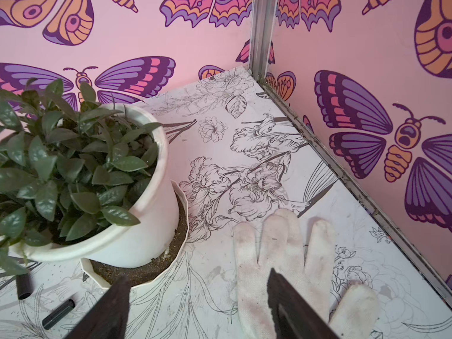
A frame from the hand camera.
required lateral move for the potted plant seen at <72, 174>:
left
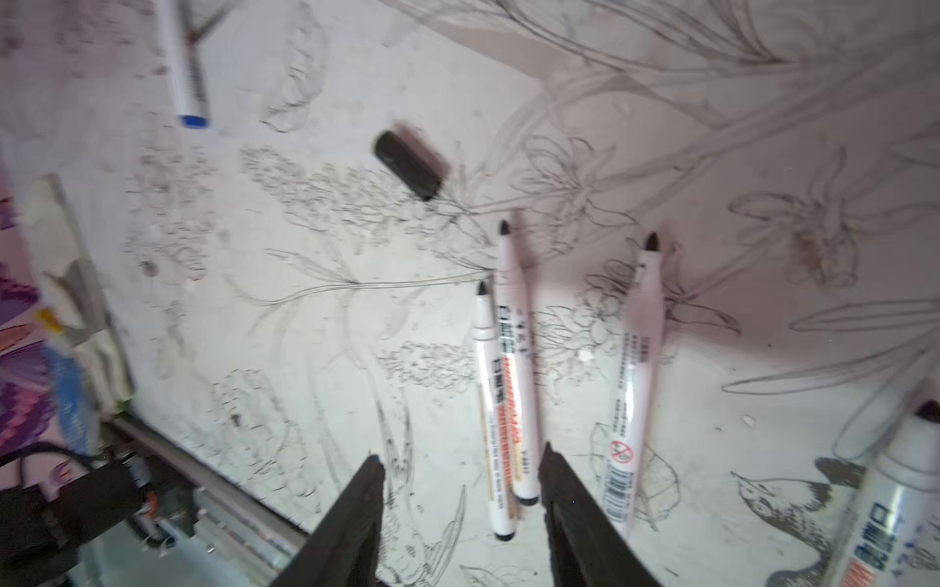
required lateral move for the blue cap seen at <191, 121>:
left
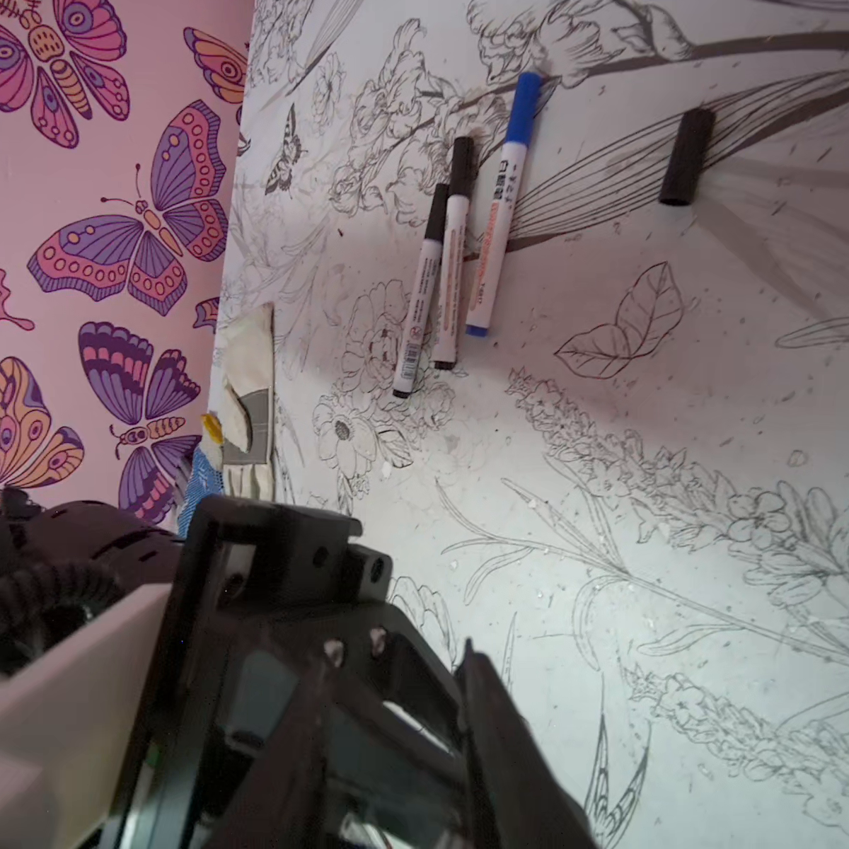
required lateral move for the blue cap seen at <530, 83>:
right
